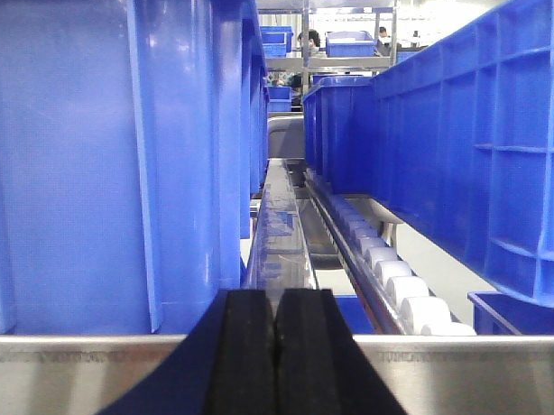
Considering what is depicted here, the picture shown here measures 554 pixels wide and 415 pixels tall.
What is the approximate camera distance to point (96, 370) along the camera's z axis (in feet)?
0.67

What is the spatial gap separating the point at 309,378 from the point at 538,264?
22.1 centimetres

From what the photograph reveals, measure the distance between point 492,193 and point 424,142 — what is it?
139 millimetres

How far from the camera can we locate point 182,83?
19.5 centimetres

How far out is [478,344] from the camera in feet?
0.66

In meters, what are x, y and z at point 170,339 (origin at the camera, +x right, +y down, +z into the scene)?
(-0.048, 0.059, 0.203)

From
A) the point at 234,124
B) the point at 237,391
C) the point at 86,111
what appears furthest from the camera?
the point at 234,124

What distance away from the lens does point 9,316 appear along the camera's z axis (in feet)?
0.71

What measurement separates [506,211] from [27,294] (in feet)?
0.86

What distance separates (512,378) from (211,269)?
147mm

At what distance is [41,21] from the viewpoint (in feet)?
0.61

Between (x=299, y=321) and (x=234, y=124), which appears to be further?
(x=234, y=124)

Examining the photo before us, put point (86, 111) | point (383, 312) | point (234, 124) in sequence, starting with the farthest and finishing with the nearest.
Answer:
point (383, 312)
point (234, 124)
point (86, 111)

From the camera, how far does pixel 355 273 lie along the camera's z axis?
1.243 feet

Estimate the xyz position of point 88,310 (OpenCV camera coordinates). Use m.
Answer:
(-0.093, 0.051, 0.221)

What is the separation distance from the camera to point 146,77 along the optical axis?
0.616ft

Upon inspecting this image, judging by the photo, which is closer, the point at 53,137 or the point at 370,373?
the point at 370,373

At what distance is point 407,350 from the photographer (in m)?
0.20

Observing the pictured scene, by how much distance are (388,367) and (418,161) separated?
0.26 meters

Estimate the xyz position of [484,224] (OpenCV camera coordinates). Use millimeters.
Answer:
(132, 10, 288)

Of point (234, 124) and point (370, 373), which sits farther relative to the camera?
point (234, 124)

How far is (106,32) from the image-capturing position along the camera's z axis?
0.606 feet

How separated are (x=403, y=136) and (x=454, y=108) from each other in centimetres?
14.1
